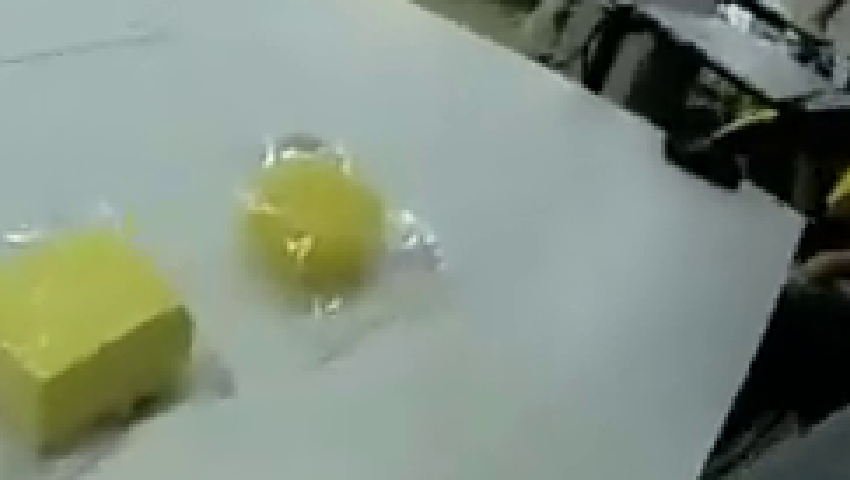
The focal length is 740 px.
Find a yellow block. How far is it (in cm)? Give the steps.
Pixel: (313, 218)
Opposite edges: (246, 225), (383, 225)
Span in pixels = 383 - 246 = 137 px
True span ~ 7.6 cm
Distance from the camera = focal length * true span / span in pixels = 740 * 7.6 / 137 = 41.1 cm
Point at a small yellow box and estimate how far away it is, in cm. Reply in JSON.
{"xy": [71, 334], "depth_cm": 27.6}
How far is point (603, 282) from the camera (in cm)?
49.0
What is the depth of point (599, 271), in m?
0.503
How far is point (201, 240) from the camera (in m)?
0.419
